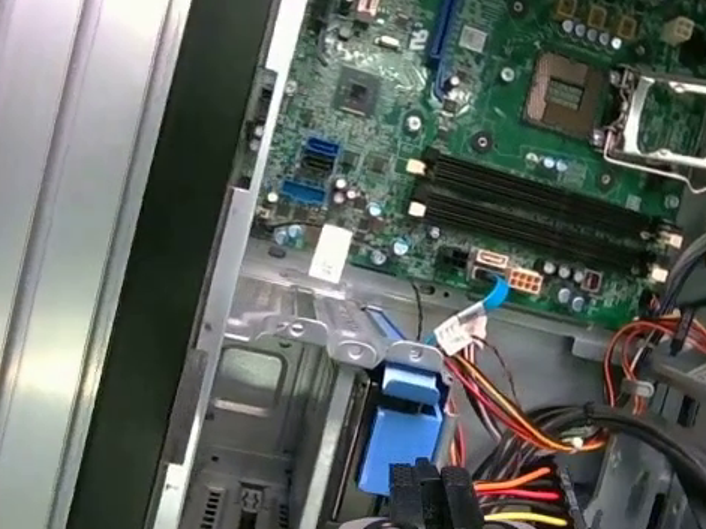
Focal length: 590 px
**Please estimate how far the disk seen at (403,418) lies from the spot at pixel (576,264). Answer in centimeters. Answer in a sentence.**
The Euclidean distance from the disk seen at (403,418) to the spot at pixel (576,264) measures 19.0 centimeters.

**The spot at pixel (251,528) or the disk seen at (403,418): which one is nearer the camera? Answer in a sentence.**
Looking at the spot at pixel (251,528) and the disk seen at (403,418), the camera sits closer to the disk seen at (403,418).

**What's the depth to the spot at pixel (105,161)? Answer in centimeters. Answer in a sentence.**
The photo places the spot at pixel (105,161) at a depth of 32.1 centimeters.

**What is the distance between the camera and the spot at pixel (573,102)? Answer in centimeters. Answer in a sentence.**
The estimated depth of the spot at pixel (573,102) from the camera is 32.2 centimeters.

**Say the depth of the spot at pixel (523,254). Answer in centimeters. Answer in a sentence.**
The z-distance from the camera to the spot at pixel (523,254) is 32.6 centimeters.

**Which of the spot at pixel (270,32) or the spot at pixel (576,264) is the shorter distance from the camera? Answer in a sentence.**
Of the spot at pixel (270,32) and the spot at pixel (576,264), the lower depth value goes to the spot at pixel (270,32).

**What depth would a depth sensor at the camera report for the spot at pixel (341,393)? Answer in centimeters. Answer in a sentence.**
The scene depth at the spot at pixel (341,393) is 18.3 centimeters.

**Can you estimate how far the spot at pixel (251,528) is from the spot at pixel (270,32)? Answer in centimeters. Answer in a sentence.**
From the spot at pixel (270,32) to the spot at pixel (251,528) it is 23.3 centimeters.

